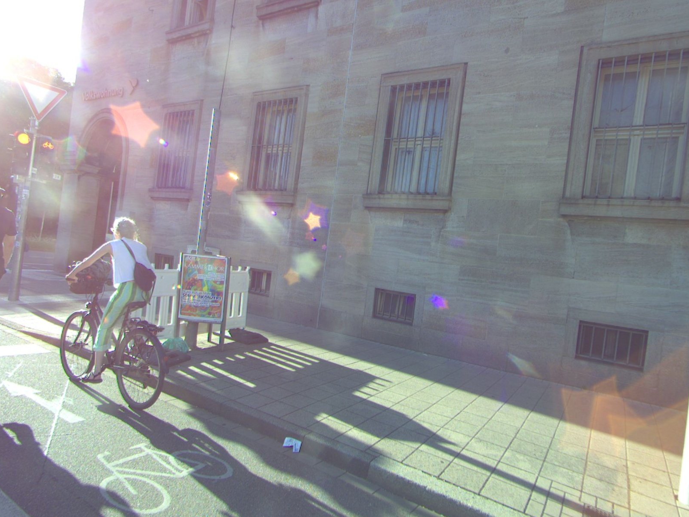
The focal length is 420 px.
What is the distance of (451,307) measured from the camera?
6.95 meters

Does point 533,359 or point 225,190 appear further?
point 225,190

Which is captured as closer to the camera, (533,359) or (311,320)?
(533,359)

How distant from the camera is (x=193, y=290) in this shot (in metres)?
5.81

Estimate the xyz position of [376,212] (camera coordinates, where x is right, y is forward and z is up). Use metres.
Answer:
(0.59, 7.87, 0.82)

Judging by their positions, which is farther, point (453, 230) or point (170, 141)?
point (170, 141)

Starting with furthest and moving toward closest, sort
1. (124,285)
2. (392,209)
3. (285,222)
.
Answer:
(285,222) > (392,209) > (124,285)

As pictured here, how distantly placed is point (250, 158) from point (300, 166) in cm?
137

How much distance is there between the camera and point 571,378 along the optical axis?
5.92 meters

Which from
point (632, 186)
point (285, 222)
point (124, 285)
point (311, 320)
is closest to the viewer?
point (124, 285)

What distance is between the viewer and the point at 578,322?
5938mm

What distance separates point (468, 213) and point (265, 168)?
15.6 ft

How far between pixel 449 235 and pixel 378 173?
180 centimetres

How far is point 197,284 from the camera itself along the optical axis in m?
5.82

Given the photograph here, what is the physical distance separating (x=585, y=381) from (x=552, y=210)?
2386 mm

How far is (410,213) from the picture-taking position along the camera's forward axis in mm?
7480

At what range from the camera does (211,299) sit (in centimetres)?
582

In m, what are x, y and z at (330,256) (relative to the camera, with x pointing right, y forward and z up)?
(-0.28, 8.34, 0.03)

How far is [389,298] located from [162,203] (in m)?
6.94

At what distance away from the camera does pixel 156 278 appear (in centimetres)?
407

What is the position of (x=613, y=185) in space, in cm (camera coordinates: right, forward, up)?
(376, 588, 99)

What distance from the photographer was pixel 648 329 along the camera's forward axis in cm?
551

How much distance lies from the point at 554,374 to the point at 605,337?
86cm
